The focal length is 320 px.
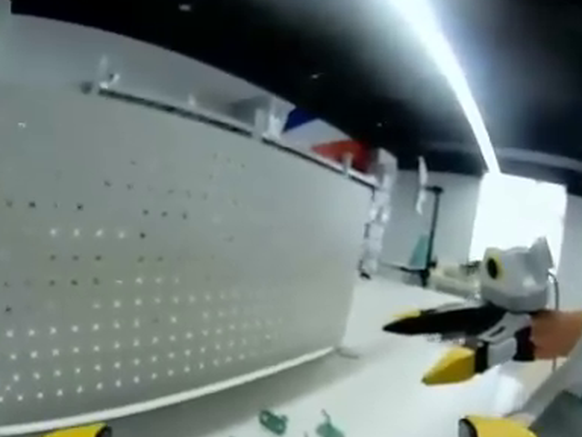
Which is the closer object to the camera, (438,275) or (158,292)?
(158,292)

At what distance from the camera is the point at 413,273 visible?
87.37 inches

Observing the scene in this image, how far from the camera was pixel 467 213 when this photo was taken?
4.76 m

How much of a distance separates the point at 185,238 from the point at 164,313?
9.5cm

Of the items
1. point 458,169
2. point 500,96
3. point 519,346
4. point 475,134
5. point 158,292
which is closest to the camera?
point 519,346

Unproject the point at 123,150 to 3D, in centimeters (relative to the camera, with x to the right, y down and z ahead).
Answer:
(-17.4, -7.8, 30.5)

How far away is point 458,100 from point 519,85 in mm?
818

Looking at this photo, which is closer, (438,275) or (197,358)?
(197,358)

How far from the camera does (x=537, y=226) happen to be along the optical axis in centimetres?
394.9

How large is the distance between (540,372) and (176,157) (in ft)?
3.29

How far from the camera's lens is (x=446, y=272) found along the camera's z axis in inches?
127.73

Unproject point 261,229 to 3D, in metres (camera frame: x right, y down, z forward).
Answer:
(-0.043, 0.016, 0.472)

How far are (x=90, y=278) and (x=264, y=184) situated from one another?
27.0cm

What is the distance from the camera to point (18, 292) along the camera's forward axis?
0.23 metres

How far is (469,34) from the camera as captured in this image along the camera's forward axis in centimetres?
206.9

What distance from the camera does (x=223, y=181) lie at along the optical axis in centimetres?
41.1

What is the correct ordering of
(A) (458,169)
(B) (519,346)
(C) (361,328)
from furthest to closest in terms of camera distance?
(A) (458,169)
(C) (361,328)
(B) (519,346)

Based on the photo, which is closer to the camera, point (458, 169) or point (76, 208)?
point (76, 208)

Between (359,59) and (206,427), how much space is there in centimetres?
322.7

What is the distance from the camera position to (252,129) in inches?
111.56

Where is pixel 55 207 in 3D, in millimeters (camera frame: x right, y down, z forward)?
(-228, -22, 254)

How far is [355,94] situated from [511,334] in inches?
147.49

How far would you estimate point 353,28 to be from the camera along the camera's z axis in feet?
7.85
